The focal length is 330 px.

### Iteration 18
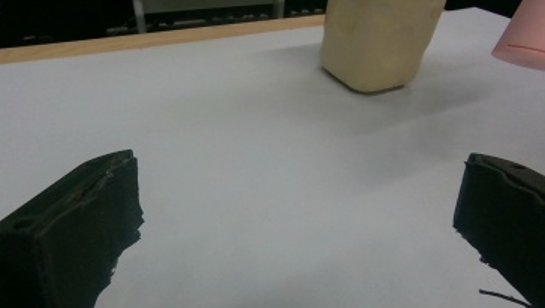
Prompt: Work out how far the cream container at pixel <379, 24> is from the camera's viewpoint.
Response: about 0.267 m

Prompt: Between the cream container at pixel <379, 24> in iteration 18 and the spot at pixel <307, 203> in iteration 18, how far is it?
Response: about 0.165 m


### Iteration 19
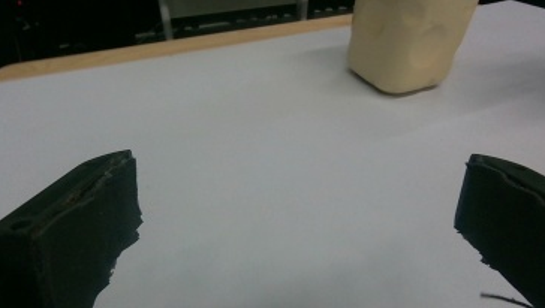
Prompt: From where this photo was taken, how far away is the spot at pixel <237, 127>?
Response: about 0.266 m

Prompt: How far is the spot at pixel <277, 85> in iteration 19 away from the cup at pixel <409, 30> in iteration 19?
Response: about 0.124 m

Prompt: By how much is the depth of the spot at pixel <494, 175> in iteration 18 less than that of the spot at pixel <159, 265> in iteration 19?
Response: 0.092 m

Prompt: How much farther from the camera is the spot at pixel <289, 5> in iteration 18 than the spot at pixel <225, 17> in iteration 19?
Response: 0.338 m

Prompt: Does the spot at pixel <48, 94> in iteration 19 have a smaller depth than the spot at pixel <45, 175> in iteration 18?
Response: no

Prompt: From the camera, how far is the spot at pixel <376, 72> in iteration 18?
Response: about 0.294 m

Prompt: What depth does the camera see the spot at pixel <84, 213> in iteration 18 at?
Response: about 0.064 m

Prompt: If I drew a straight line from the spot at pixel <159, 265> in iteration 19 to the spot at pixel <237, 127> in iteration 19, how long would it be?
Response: about 0.129 m

